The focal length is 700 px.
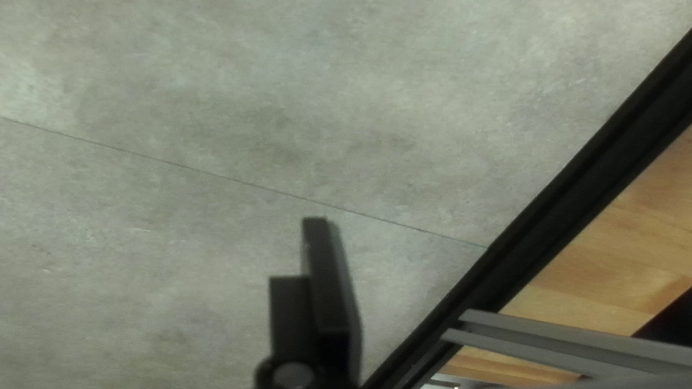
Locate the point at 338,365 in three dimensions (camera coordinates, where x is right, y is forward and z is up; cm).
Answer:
(-0.1, 11.4, -2.8)

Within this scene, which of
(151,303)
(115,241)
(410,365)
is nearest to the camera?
(115,241)

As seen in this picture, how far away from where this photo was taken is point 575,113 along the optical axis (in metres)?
0.336

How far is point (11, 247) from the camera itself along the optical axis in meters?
0.324

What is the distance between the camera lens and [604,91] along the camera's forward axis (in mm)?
330

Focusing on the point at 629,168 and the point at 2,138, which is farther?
the point at 629,168

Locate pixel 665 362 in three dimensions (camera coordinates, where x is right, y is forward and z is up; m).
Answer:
(0.126, 0.290, -0.067)

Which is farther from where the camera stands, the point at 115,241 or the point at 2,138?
the point at 115,241

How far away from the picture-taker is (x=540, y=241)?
1.210ft

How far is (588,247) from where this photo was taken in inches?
16.14

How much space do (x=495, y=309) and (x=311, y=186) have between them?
13.5cm

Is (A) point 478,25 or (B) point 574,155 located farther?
(B) point 574,155

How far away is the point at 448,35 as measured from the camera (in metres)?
0.294

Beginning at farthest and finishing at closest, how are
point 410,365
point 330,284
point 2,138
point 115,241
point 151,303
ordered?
point 410,365 → point 151,303 → point 115,241 → point 2,138 → point 330,284

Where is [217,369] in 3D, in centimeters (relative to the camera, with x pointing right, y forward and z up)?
(-7.9, 42.0, -10.7)

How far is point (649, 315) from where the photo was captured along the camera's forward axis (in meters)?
0.467

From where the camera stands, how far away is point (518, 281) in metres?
0.383

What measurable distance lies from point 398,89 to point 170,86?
0.316 ft

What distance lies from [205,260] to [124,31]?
0.436ft

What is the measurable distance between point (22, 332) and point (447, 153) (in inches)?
9.59

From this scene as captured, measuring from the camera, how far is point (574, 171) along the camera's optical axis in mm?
355

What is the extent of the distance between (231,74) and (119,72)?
0.045 m

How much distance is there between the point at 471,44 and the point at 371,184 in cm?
8.1
